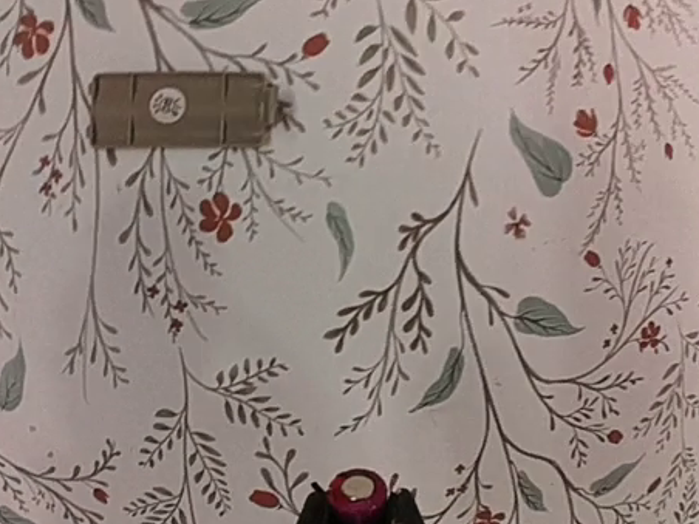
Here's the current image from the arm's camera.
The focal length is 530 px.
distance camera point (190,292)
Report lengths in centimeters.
16.2 centimeters.
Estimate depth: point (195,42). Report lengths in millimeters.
About 150 millimeters from the camera.
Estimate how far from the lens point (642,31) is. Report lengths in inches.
Somewhere near 7.2 inches.
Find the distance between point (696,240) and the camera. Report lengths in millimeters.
Point (696,240) sits about 201 millimeters away.
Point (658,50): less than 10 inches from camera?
Yes
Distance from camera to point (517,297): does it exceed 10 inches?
No
